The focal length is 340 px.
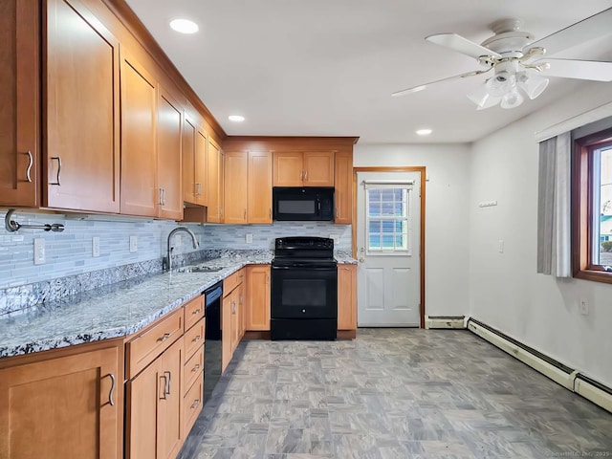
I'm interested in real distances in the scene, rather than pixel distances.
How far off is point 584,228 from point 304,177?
8.72 feet

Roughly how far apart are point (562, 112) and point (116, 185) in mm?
3245

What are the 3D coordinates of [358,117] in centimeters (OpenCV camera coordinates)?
(50, -107, 324)

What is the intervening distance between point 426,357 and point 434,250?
1480 millimetres

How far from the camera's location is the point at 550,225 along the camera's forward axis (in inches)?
109

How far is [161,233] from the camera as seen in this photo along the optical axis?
2904 mm

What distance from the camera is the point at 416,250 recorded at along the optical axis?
171 inches

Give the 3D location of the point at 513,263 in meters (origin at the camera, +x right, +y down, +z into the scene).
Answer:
(2.07, 0.34, 3.40)

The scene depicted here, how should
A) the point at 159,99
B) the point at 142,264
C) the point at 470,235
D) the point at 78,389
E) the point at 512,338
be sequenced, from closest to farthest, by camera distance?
the point at 78,389 → the point at 159,99 → the point at 142,264 → the point at 512,338 → the point at 470,235

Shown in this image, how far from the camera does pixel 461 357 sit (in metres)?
3.30

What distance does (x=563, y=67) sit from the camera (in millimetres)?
1714

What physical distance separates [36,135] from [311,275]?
9.59 ft

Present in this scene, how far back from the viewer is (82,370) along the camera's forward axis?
1086 millimetres

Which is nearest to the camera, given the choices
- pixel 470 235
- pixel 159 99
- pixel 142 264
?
pixel 159 99

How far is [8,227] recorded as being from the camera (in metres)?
1.34

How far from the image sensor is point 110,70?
1.53 metres

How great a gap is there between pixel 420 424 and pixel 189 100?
286cm

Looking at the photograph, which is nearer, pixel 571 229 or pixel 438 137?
pixel 571 229

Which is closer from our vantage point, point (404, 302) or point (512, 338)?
point (512, 338)

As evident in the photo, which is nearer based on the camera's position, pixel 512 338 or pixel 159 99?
pixel 159 99

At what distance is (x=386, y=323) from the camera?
4.33 meters

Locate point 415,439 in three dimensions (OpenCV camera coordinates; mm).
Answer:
(643, 1233, 1994)

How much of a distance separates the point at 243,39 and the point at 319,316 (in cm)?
280
